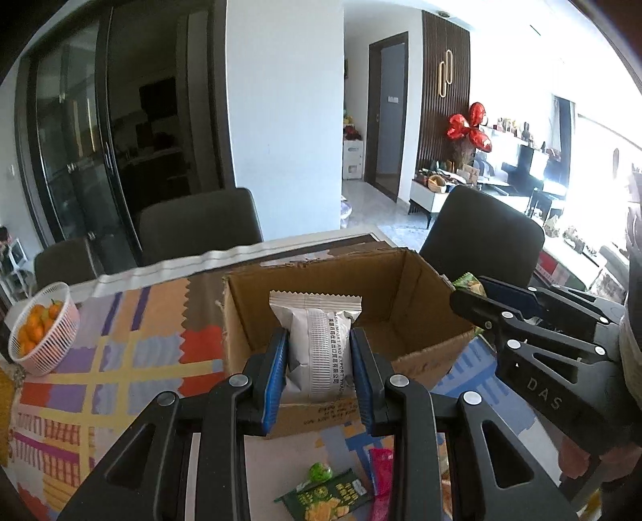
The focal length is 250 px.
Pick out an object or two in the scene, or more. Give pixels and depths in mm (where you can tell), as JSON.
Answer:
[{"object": "dark green packet", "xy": [329, 498]}, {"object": "green sweet", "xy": [319, 472], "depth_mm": 199}, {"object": "silver-grey snack packet", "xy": [318, 341], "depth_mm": 109}, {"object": "open cardboard box", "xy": [405, 289], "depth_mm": 325}]

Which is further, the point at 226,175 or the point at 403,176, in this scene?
the point at 403,176

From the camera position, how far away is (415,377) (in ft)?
0.694

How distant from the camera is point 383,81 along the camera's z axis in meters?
2.533

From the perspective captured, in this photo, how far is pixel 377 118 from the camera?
2.877m

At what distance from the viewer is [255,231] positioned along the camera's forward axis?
26.90 inches

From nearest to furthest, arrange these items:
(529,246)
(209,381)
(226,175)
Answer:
(209,381), (529,246), (226,175)

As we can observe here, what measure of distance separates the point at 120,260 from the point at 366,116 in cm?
331.6

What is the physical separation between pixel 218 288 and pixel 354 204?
2.454 metres

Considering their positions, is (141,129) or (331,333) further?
(141,129)

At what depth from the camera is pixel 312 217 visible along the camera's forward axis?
1442 millimetres

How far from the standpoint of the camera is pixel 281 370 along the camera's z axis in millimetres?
92

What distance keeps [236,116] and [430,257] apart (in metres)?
1.069

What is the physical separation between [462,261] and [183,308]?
2.518 ft

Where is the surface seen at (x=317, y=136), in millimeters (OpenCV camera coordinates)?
(0, -718, 1156)

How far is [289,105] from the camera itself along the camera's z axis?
3.330 feet

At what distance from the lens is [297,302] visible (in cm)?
12.8

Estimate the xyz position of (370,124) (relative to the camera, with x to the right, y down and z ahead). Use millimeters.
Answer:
(728, -2054, 2919)
